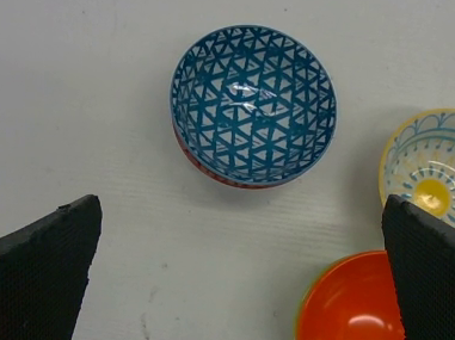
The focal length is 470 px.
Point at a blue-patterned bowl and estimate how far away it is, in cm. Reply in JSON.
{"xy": [252, 102], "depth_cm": 37.0}
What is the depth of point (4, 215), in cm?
35.3
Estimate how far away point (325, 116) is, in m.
0.337
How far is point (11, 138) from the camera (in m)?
0.367
